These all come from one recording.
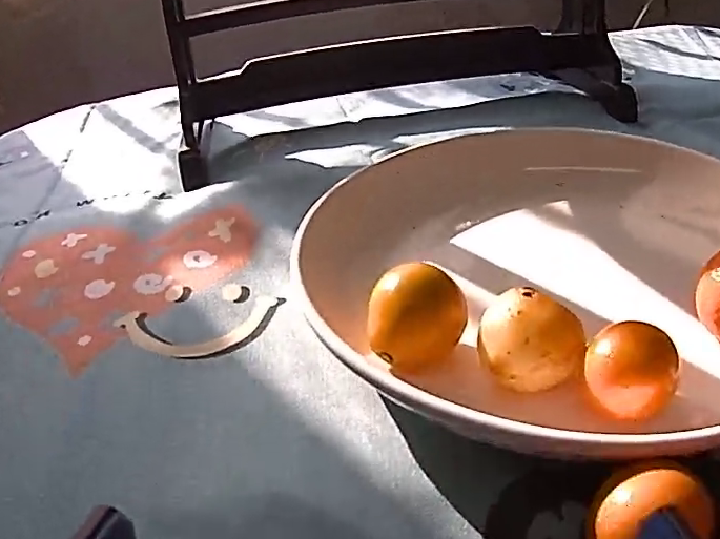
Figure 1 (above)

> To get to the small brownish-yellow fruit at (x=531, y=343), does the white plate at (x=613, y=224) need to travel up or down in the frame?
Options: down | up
down
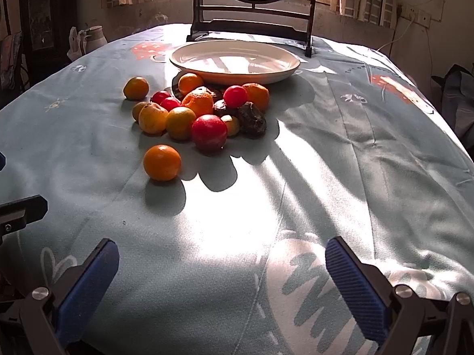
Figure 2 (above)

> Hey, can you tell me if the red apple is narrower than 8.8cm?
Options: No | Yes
Yes
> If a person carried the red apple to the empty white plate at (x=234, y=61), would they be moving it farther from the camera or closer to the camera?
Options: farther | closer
farther
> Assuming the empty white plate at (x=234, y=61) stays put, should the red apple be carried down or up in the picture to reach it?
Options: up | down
up
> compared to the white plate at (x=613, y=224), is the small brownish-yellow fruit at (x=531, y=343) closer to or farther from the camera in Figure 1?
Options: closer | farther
closer
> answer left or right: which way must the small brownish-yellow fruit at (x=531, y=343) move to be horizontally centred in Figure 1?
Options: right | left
left
